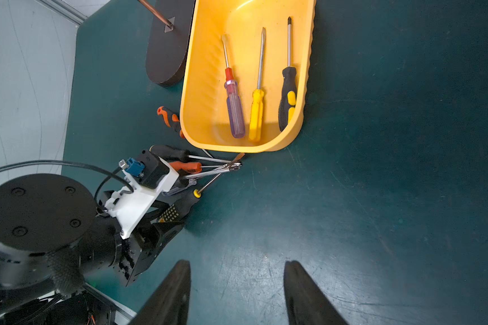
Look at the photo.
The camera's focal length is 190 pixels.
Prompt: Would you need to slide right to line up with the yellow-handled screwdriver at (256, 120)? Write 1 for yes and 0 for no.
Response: 1

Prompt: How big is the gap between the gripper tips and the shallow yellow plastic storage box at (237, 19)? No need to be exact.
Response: 0.35 m

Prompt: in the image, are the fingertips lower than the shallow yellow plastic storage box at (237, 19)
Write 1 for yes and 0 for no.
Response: 1

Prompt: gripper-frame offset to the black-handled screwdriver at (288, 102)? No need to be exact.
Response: right: 0.07 m; up: 0.05 m; forward: 0.18 m

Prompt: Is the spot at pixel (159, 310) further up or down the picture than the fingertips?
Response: down

